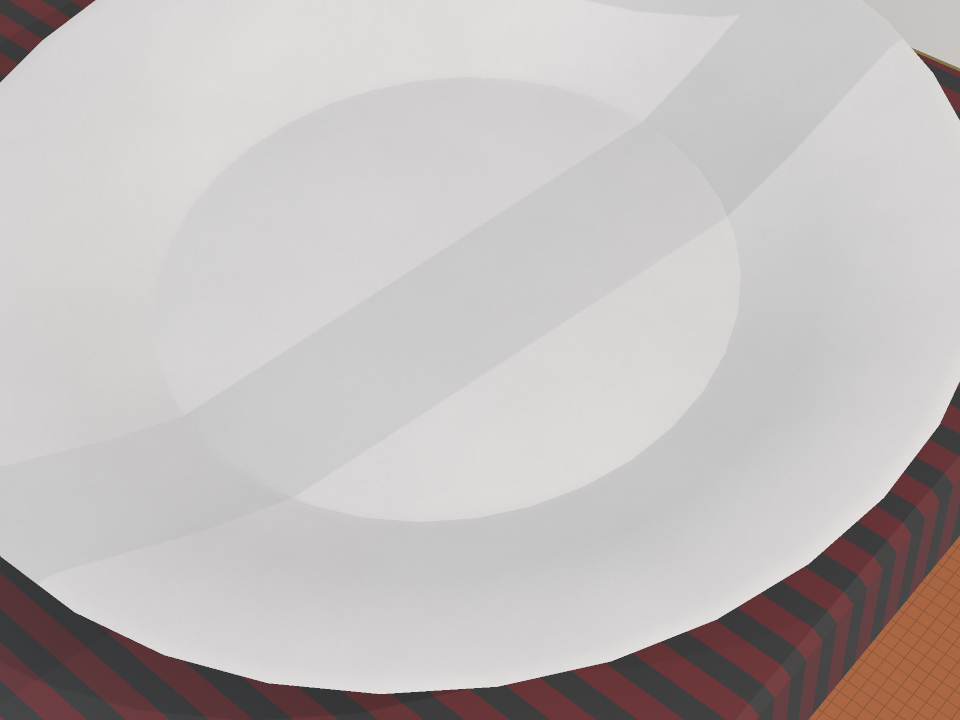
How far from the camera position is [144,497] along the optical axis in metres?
0.295

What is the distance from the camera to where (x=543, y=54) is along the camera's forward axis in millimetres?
364

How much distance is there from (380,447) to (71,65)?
11.2 centimetres

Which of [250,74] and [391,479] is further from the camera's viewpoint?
[250,74]

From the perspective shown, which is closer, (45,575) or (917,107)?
(45,575)

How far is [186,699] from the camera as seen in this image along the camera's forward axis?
282 mm

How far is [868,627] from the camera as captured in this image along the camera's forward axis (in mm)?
301

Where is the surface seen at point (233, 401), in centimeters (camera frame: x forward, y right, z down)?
(31.5, -4.5, 0.8)

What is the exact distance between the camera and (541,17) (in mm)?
367

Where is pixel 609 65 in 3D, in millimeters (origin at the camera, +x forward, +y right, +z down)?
(360, 27, -62)

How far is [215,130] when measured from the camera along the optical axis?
0.358m

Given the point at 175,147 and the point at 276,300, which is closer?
the point at 276,300

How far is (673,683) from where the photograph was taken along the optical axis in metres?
0.276

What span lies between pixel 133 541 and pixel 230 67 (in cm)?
12.2

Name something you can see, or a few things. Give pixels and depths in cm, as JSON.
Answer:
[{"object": "plate", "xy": [461, 321], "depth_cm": 32.3}]

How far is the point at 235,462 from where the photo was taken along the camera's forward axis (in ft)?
1.006

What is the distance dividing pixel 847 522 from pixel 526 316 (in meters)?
0.081

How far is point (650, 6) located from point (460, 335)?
89 mm
